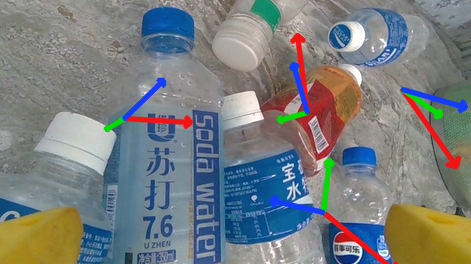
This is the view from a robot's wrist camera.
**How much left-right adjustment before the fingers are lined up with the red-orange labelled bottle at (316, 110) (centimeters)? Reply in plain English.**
Close to 6.0 cm right.

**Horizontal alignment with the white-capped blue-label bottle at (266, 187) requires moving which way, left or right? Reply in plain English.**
That's right.

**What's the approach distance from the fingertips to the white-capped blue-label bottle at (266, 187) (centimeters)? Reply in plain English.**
Around 6.7 cm to go.

